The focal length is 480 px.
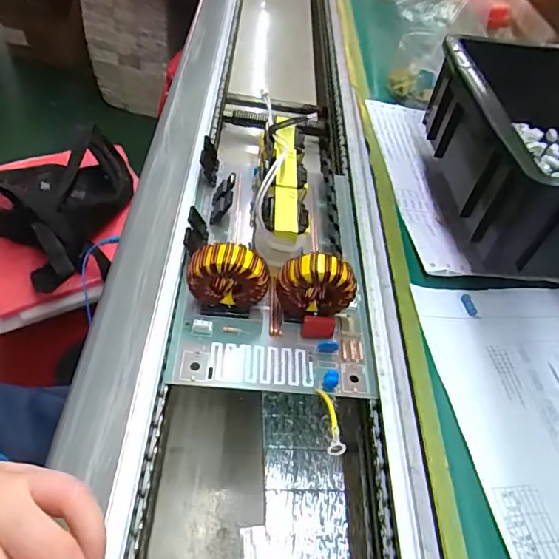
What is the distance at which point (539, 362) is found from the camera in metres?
0.329

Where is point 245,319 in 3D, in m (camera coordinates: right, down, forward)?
(-0.023, 0.027, 0.324)

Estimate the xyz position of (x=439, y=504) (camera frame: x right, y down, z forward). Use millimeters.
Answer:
(83, 117, 249)

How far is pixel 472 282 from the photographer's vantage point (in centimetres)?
36.1

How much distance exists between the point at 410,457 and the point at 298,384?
0.078 meters

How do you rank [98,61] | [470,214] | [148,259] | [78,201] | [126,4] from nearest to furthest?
1. [148,259]
2. [470,214]
3. [78,201]
4. [126,4]
5. [98,61]

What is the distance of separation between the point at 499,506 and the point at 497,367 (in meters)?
0.093

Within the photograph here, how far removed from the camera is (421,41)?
1.722ft

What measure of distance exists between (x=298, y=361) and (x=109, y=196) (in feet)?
1.581

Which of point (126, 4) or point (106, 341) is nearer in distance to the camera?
point (106, 341)

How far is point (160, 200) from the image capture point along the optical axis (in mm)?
370

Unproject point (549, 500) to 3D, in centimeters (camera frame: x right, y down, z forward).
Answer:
(15.1, 12.3, 26.6)

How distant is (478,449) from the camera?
10.92 inches

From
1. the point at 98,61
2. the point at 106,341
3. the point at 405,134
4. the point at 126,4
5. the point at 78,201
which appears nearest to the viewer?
the point at 106,341

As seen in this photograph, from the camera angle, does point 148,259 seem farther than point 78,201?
No

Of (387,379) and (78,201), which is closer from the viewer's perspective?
(387,379)

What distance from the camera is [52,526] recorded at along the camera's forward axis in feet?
0.576

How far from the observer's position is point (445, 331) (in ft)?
1.072

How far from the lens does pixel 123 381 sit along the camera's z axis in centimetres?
27.5

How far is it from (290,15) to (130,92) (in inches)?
31.09

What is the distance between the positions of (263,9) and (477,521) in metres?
1.224

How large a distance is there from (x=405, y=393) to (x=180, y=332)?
0.487ft

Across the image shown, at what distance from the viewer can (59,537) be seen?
173 millimetres
